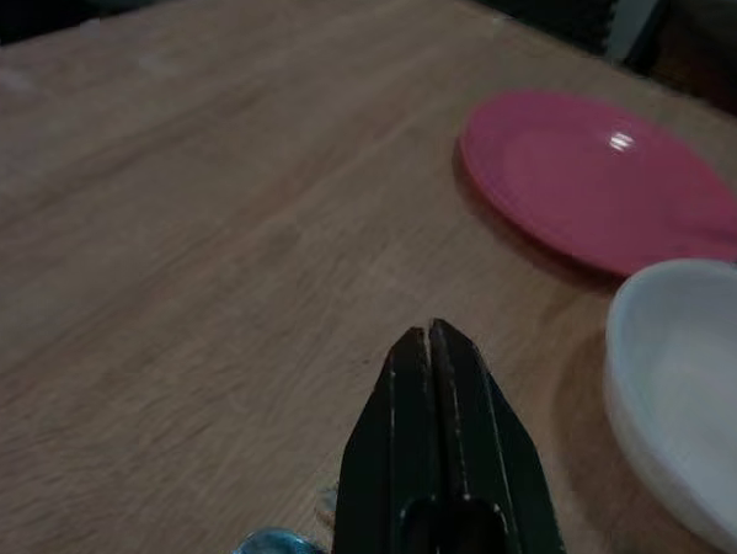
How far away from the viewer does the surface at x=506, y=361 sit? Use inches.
10.7 inches
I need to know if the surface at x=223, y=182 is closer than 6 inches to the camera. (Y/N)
N
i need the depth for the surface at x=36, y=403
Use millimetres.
219 millimetres
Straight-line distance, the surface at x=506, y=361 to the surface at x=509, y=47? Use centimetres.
41.4 centimetres
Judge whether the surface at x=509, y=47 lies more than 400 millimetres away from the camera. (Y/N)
Y
